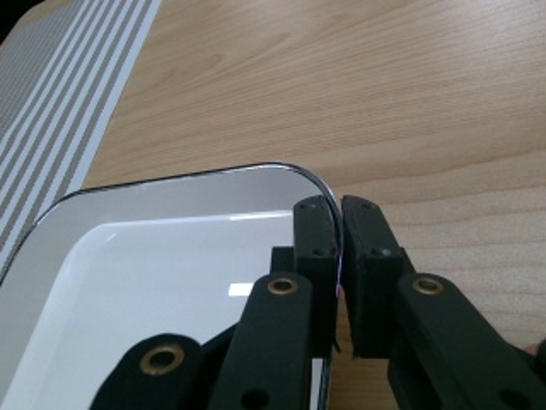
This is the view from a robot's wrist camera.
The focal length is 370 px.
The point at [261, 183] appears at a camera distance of 15 cm.
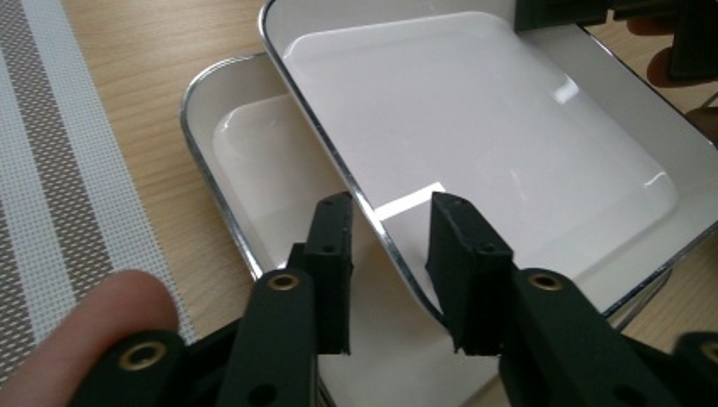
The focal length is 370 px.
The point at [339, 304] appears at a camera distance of 7 cm.
